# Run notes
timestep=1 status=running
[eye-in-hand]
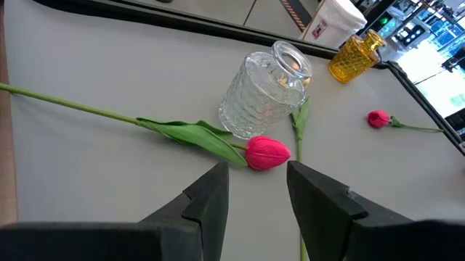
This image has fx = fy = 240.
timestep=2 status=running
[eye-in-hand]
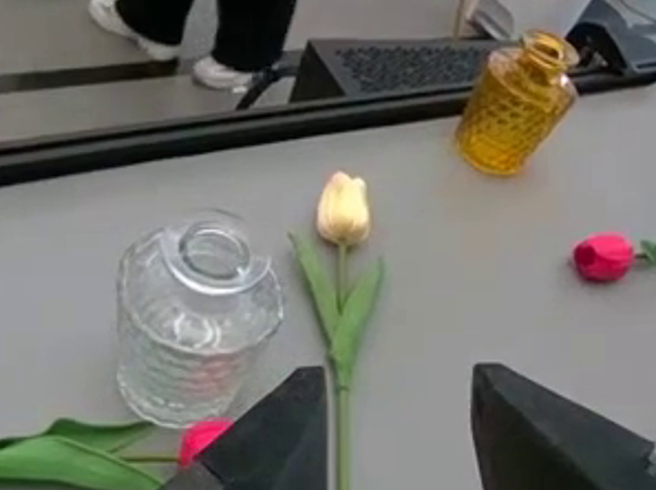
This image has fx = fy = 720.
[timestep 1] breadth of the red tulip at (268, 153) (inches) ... 1.8
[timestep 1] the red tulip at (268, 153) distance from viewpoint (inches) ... 9.5
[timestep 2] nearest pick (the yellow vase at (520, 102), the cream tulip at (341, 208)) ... cream tulip
